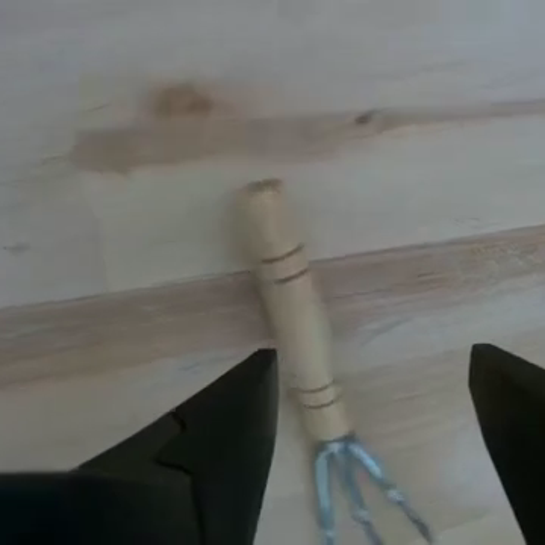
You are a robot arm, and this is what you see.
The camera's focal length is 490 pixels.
The pale wooden tool handle — how wide is it in reality in metres? Digits only.
Answer:
0.019
What distance separates the pale wooden tool handle from the camera in metres? Digits only.
Answer:
0.176
